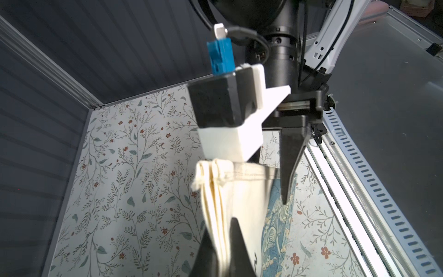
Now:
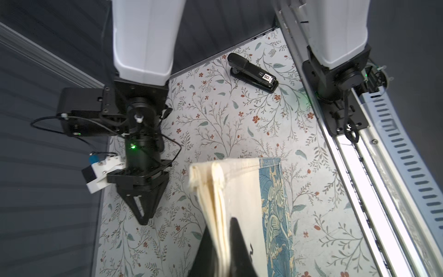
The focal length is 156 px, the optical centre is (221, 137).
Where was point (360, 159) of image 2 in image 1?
[325, 157]
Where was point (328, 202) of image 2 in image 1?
[306, 190]
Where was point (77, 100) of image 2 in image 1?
moved
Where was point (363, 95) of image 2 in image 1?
[322, 112]
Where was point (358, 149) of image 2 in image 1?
[322, 149]
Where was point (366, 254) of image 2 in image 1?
[338, 229]
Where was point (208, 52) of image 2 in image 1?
[198, 73]
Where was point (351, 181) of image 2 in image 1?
[321, 174]
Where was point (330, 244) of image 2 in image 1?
[310, 225]
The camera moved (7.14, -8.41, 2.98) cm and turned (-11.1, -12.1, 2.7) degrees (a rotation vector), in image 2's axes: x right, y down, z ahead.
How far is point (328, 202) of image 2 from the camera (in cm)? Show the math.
Match in image 1: (306, 190)
Lens distortion: small
Without the rotation = (306, 190) rotated by (11.1, 12.1, -2.7) degrees = (352, 158)
Disparity in y = 158 − 202 = -44 px
Pixels from centre = 158 − 137 = 21 px
Depth = (focal length × move down − pixels from centre × move ahead) / disparity = (156 × (-8.41) − 21 × 2.98) / (-44) = (-1311.96 − 62.58) / (-44) = -1374.54 / (-44) = 31.2 cm
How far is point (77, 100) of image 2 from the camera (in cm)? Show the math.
Match in image 1: it moved, so can't triangulate
Depth by eye ≈ 21.5 cm
